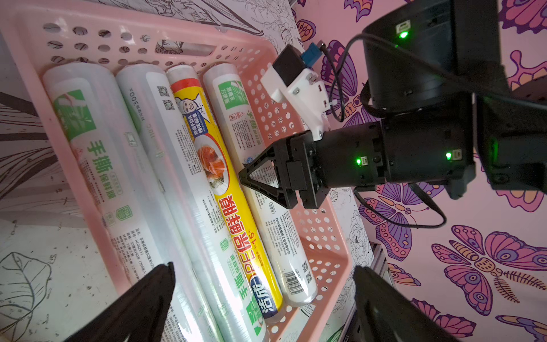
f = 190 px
Straight-line distance from the fingertips of the gripper to the pink basket near 54,32: at most 40 centimeters? Reply YES or NO. Answer: YES
Horizontally, is the roll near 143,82 to the left or right of the gripper in the frame? Answer: left
To steer the gripper away from the roll, which vertical direction in the image is correct? Answer: down
Suppose the gripper extends 5.4 centimeters forward. Do the fingertips end up short of the point level with the roll? Reply YES or NO. Answer: YES
